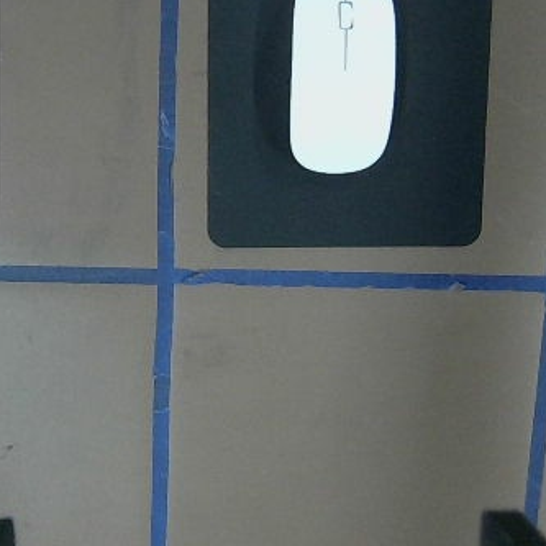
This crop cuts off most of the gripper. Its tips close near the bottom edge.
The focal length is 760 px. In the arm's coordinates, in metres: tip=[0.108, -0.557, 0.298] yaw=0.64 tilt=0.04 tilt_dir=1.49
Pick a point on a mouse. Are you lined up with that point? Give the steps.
Mouse: pixel (341, 68)
Going straight down, the gripper lands at: (196, 311)
Gap right in the picture ~ 0.083 m
Gap up in the picture ~ 0.138 m
Picture right, in the arm's axes = (cos(yaw), sin(yaw)) = (cos(0.64), sin(0.64)) = (0.802, 0.597)
Picture up, in the arm's axes = (-sin(yaw), cos(yaw)) = (-0.597, 0.802)
Move = gap right * picture right + gap up * picture up = 0.083 * (0.802, 0.597) + 0.138 * (-0.597, 0.802) = (-0.016, 0.160) m
Target = tip + move = (0.108, -0.557) + (-0.016, 0.160) = (0.092, -0.397) m
Distance to move = sqrt((-0.016)**2 + 0.160**2) = 0.161 m
Lined up (within 0.02 m)? 0.161 >= 0.02, so no
